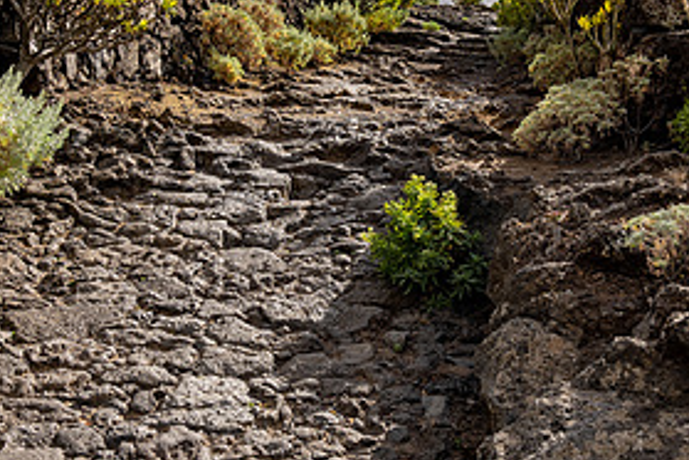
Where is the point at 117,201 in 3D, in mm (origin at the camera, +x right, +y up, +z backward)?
(-2374, 333, -8795)

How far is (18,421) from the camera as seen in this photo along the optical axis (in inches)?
222

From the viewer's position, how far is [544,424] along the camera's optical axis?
4062 millimetres

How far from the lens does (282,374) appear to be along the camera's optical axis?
627 cm

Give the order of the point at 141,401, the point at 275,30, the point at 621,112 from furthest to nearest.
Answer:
1. the point at 275,30
2. the point at 621,112
3. the point at 141,401

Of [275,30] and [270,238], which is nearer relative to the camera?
[270,238]

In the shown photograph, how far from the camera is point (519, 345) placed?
198 inches

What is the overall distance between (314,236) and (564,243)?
3.13 metres

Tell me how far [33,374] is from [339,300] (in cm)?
247

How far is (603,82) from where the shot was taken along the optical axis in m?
10.1

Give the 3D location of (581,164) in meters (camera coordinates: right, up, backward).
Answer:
(2.73, 0.75, -9.03)

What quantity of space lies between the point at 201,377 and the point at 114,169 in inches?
150

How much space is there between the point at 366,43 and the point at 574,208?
12.7m

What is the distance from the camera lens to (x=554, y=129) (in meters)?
9.67

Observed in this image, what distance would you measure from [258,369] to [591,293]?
101 inches

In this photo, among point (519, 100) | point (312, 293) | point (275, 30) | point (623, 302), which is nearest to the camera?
point (623, 302)

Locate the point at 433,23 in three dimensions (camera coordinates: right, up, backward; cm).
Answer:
(244, 564, -2139)

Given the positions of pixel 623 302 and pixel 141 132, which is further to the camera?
pixel 141 132

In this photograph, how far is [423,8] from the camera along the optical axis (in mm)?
25378

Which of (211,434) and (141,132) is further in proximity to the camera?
(141,132)

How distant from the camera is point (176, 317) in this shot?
6.95 m

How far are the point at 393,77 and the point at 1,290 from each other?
979cm

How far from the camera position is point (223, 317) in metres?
7.00
